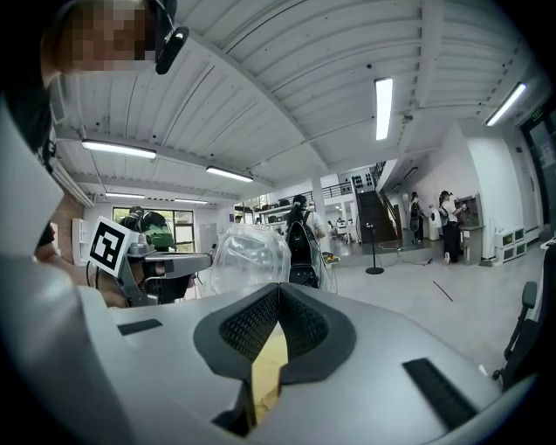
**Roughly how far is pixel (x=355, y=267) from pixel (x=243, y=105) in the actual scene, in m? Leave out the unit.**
4.028

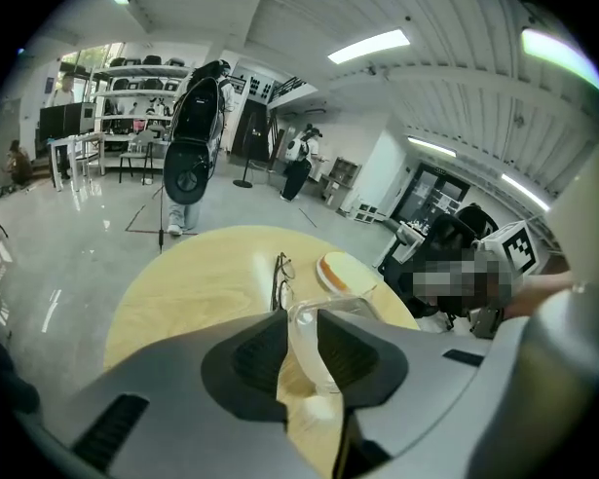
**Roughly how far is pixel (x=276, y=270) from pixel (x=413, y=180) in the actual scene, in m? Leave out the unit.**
5.719

